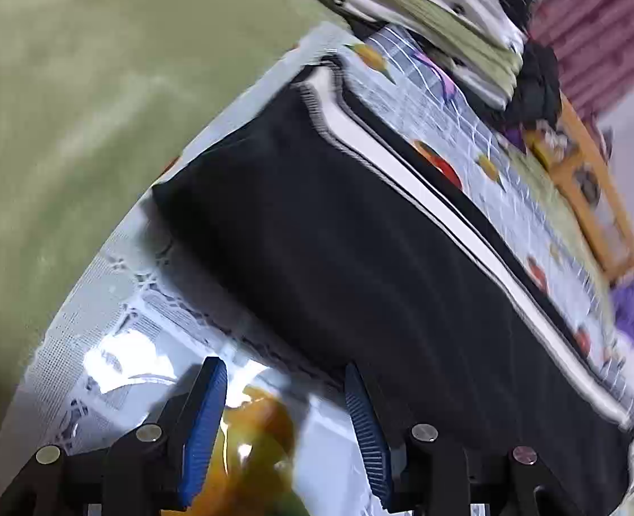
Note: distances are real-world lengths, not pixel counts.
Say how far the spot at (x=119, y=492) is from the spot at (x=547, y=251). About 67.1 centimeters, straight-line.
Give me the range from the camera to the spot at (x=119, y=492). I'd say 4.9 centimeters.
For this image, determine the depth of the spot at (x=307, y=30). Somewhere near 36.0 centimeters.
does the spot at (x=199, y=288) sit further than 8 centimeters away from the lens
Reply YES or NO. YES
